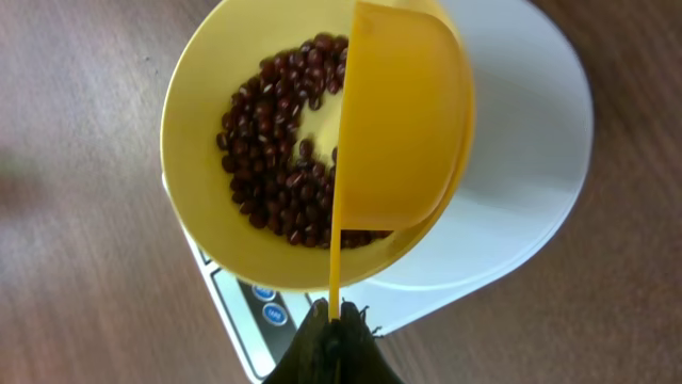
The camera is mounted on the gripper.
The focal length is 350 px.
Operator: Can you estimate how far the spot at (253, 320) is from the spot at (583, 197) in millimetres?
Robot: Roughly 182 millimetres in a straight line.
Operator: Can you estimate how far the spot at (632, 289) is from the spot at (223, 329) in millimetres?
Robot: Roughly 221 millimetres in a straight line.
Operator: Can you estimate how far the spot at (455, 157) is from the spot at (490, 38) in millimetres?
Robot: Roughly 73 millimetres in a straight line.
